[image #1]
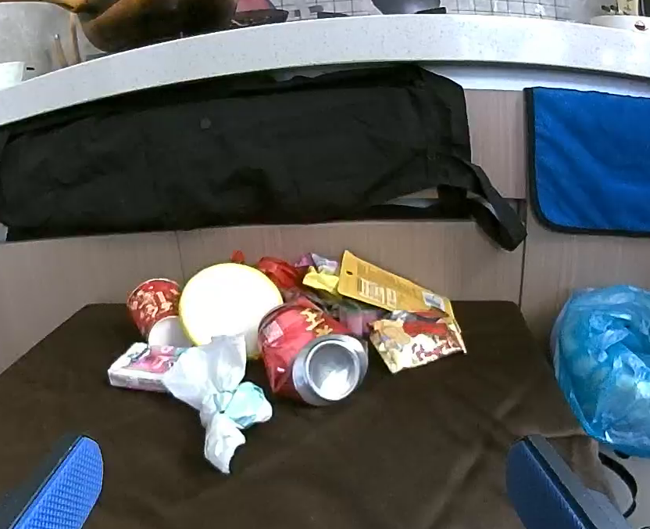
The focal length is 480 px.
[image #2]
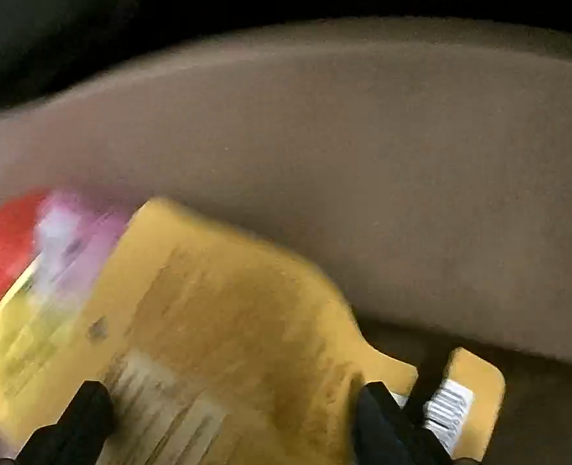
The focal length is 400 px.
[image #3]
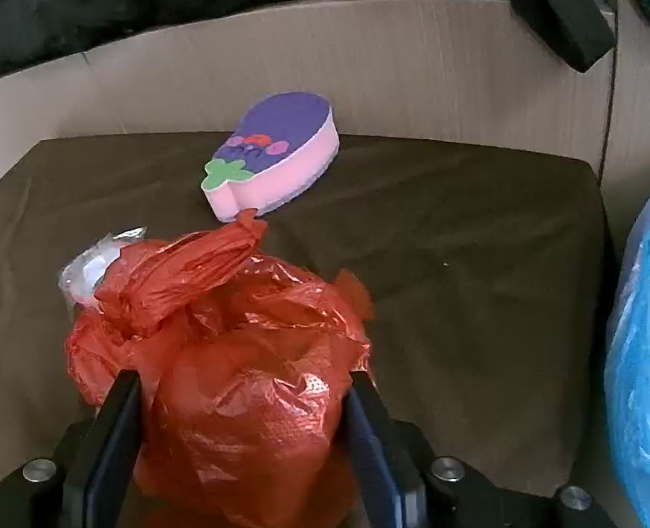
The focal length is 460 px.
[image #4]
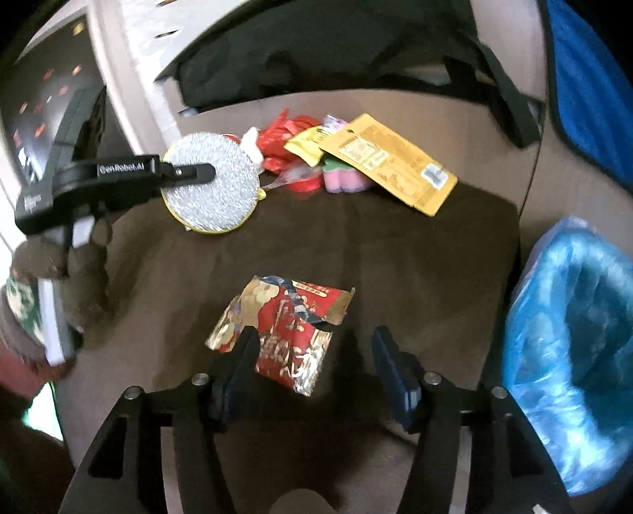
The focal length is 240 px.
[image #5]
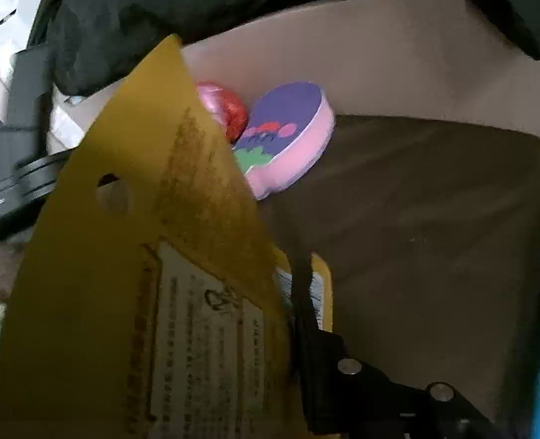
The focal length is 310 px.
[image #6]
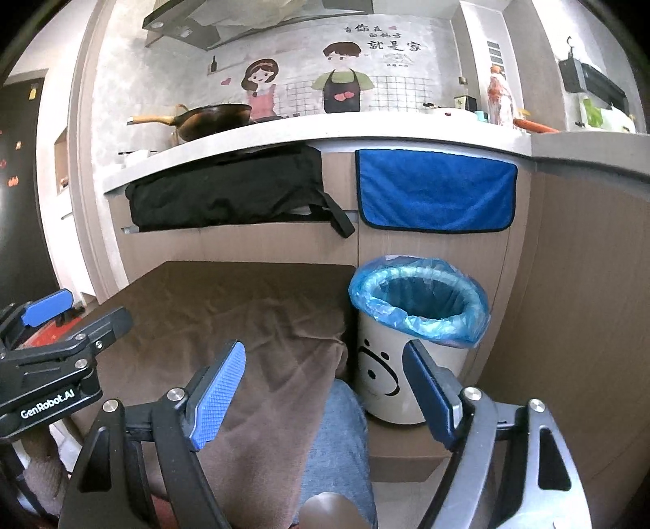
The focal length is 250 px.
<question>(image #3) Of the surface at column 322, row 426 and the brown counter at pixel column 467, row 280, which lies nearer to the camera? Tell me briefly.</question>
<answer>Should be the surface at column 322, row 426.</answer>
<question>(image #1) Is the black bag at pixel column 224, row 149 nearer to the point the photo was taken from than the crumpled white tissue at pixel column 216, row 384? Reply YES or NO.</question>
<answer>NO</answer>
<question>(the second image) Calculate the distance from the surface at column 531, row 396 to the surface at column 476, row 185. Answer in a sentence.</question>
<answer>It comes to 7 centimeters.</answer>
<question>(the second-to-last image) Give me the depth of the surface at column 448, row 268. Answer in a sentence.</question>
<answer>It's about 12 centimeters away.</answer>
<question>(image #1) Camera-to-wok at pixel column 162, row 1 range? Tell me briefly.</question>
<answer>69 centimeters, roughly.</answer>
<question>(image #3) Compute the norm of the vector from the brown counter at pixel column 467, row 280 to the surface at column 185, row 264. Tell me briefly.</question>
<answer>Somewhere around 14 centimeters.</answer>
